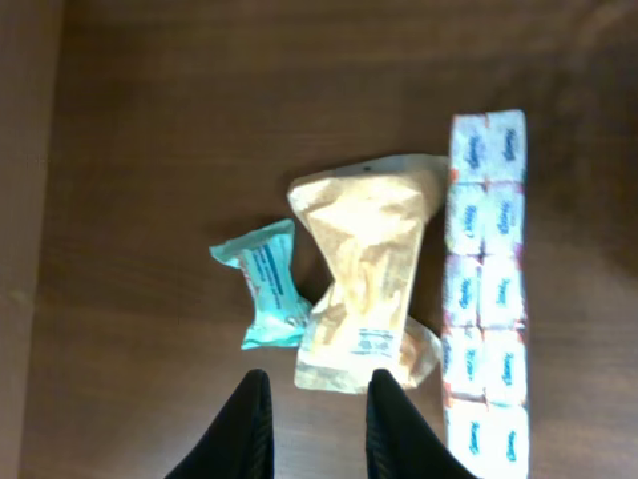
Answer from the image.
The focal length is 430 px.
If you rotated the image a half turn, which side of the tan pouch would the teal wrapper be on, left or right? Right
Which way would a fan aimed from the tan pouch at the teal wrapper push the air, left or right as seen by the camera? Left
